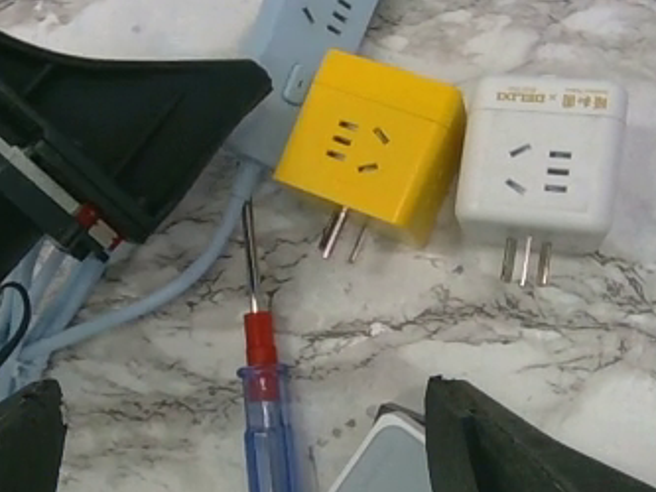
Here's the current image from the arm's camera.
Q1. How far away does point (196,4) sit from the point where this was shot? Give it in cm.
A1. Maybe 40.6 cm.

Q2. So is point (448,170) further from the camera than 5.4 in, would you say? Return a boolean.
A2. True

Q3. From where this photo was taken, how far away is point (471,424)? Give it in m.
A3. I'd estimate 0.116 m.

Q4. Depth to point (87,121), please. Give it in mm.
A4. 267 mm.

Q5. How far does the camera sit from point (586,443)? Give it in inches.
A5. Maybe 12.8 in.

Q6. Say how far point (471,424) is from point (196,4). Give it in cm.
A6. I'd say 33.9 cm.

